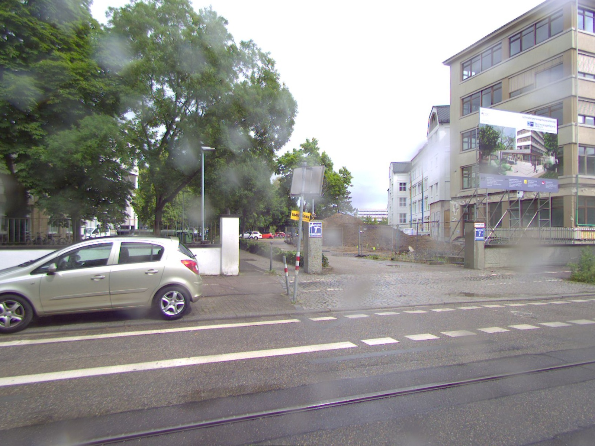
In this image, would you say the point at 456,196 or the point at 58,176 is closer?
the point at 58,176

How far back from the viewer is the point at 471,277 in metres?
12.9

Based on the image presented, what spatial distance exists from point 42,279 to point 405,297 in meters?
7.57

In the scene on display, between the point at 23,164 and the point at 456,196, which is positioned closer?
the point at 23,164

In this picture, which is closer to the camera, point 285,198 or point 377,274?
point 377,274

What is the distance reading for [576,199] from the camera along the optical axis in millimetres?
37609

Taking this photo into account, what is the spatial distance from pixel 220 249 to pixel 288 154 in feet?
107

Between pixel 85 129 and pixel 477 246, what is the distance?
1729 cm

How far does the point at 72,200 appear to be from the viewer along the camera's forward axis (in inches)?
671

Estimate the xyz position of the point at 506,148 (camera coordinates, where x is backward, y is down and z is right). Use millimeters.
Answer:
(-17442, -3318, 9611)

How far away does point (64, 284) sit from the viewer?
5844 millimetres

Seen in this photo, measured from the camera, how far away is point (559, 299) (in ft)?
30.3

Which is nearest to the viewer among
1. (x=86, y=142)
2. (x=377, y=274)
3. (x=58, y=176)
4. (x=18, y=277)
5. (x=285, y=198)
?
(x=18, y=277)

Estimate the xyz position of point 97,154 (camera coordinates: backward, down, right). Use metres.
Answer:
(-15.48, -2.85, -8.71)

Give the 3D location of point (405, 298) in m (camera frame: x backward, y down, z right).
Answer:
(-8.93, 1.74, 2.59)

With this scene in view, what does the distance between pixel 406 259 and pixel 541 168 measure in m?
7.51

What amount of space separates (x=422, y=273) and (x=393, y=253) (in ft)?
25.0

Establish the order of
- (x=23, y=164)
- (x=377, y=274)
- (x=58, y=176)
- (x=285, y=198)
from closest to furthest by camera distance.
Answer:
(x=377, y=274) → (x=23, y=164) → (x=58, y=176) → (x=285, y=198)

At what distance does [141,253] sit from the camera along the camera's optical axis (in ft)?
20.9

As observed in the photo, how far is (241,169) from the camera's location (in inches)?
682

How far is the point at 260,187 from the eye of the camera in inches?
770

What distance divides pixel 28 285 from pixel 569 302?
11.0 m

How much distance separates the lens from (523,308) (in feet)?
25.7
